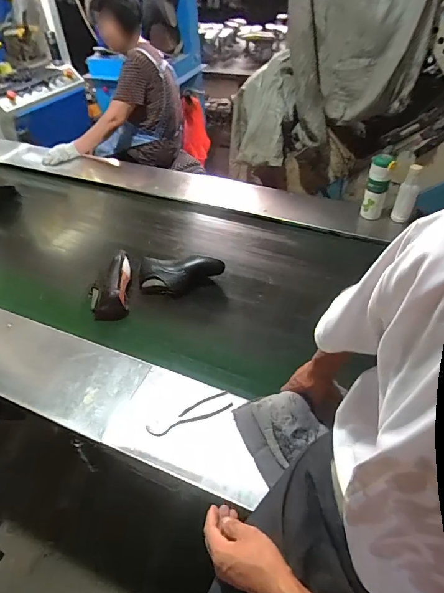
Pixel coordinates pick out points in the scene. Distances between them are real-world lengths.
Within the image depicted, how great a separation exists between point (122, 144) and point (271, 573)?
2.040m

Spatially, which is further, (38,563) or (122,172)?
(122,172)

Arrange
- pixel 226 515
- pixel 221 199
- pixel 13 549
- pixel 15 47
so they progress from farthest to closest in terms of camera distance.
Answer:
pixel 15 47, pixel 221 199, pixel 13 549, pixel 226 515

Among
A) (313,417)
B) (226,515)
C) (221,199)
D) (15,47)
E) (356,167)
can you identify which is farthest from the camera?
(15,47)

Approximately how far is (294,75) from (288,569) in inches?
74.77

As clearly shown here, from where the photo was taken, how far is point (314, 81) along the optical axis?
162.6 centimetres

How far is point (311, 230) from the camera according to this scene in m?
1.468

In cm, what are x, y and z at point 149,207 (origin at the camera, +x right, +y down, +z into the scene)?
(-29.3, -35.8, 156.7)

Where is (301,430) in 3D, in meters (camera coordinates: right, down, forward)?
(0.157, 0.264, 0.763)

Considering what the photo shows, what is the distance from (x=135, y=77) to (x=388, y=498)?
194.7 cm

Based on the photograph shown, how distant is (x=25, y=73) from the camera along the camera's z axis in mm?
2281

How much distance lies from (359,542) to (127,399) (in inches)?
24.34

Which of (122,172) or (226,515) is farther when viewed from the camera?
(122,172)

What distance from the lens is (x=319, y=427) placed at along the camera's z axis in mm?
791

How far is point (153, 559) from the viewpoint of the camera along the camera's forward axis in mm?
1091

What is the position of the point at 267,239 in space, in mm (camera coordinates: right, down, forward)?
(163, -206, 1402)

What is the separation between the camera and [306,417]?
0.768 metres

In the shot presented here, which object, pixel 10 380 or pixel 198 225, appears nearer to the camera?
pixel 10 380

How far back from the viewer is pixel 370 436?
1.727 ft

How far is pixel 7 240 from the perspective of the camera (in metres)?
1.634

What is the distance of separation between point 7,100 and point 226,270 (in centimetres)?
184.2

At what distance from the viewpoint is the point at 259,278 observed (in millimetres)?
1220

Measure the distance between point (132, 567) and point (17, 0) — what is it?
281.4 centimetres
